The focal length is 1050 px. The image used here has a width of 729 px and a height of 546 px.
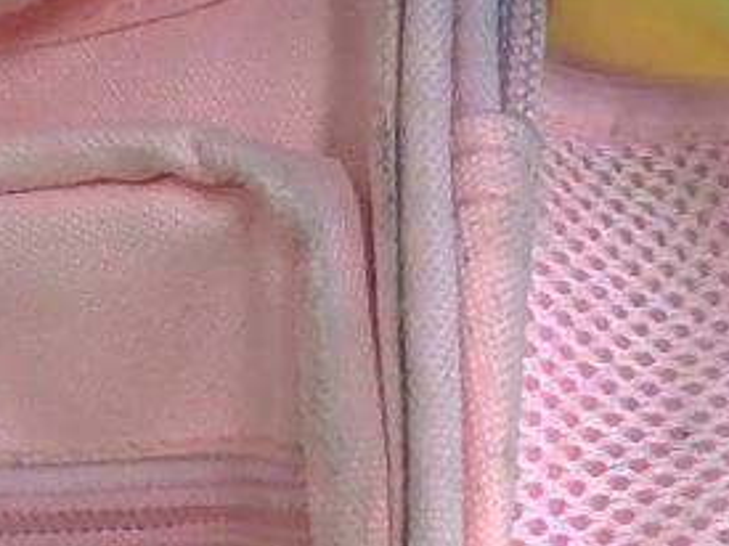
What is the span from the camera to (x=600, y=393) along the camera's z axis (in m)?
0.106

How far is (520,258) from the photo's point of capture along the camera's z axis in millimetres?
93

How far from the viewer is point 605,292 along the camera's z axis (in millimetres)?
110

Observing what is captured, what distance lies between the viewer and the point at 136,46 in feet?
0.391

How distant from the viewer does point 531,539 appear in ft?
0.326

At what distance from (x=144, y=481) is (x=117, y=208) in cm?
2.7

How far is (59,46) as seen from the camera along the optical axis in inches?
4.76

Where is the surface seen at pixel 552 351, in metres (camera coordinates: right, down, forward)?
(0.019, 0.008, 0.107)

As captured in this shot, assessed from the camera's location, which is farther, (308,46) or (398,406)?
(308,46)

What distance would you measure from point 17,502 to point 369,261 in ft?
0.141

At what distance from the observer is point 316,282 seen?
0.093m

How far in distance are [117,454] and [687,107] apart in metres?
0.071

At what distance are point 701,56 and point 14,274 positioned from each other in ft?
0.237

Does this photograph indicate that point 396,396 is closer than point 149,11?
Yes

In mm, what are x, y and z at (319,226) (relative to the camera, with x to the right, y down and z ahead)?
(-4, -4, 95)

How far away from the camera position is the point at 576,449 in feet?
0.338

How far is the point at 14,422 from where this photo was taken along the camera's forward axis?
0.341 ft

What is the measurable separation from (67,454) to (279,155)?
3.6 cm

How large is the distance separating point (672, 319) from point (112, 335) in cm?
5.7

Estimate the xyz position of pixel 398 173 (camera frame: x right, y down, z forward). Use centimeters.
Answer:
(0.3, -0.8, 9.4)
